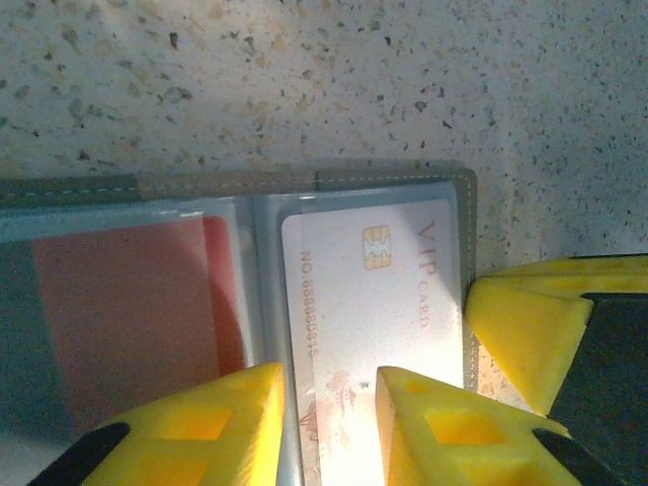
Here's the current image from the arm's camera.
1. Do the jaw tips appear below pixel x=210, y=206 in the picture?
yes
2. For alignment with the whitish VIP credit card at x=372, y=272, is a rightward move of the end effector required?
yes
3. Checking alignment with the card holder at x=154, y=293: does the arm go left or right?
left
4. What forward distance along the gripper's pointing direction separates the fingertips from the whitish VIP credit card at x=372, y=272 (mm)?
about 27 mm
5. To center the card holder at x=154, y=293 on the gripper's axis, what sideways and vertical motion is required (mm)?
left: 40 mm, up: 22 mm
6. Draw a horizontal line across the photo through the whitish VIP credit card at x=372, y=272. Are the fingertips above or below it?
below
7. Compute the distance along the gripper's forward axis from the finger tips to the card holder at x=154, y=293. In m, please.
about 0.006 m
